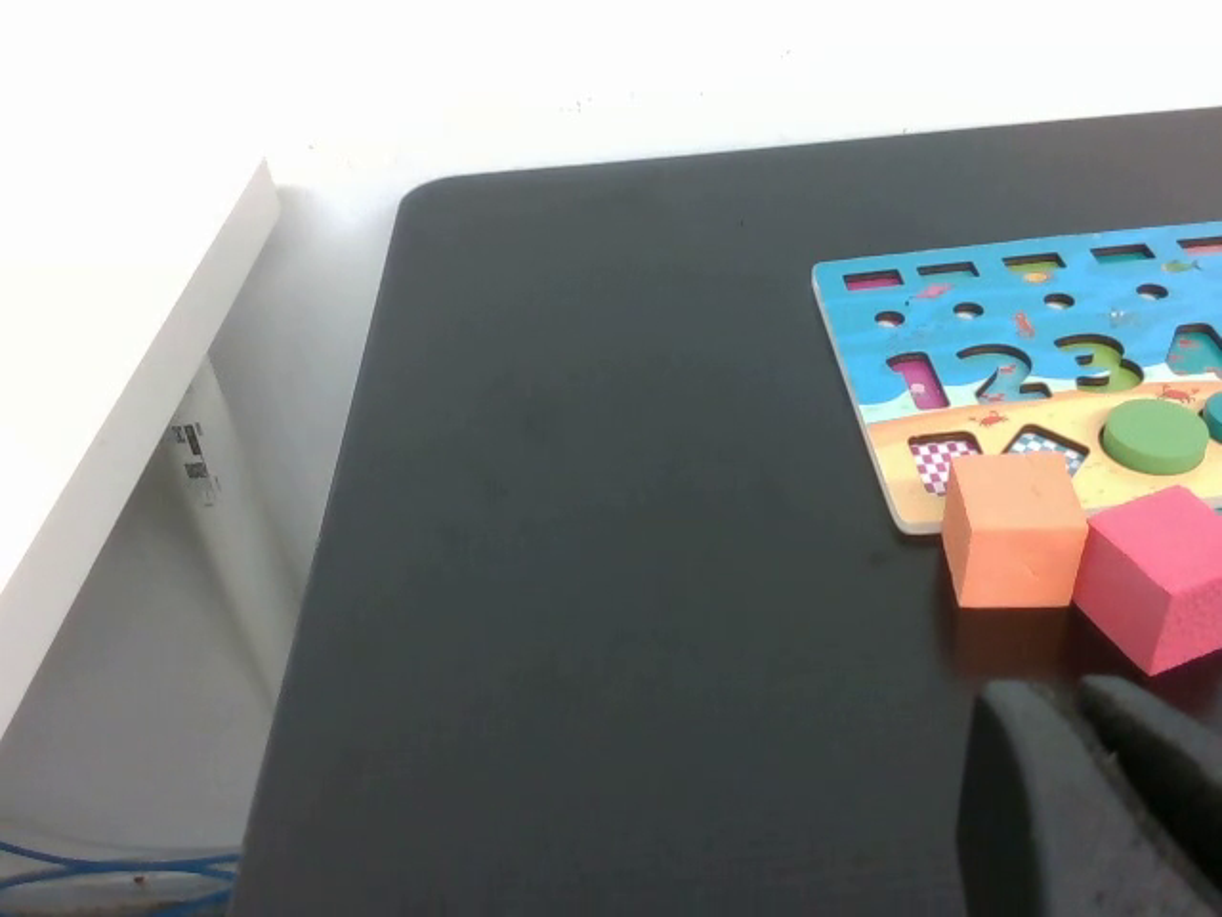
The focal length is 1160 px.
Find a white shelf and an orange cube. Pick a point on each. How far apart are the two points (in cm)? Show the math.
White shelf: pixel (136, 381), depth ≈ 45.3 cm
Orange cube: pixel (1012, 535), depth ≈ 35.2 cm
Difference across the image ≈ 31.0 cm
Depth difference = 45.3 − 35.2 = 10.1 cm
Straight-line distance = √(difference across the image² + depth difference²) = √(31.0² + 10.1²) = 32.6 cm
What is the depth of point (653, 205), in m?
0.592
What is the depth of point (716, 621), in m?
0.366
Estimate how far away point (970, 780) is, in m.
0.115
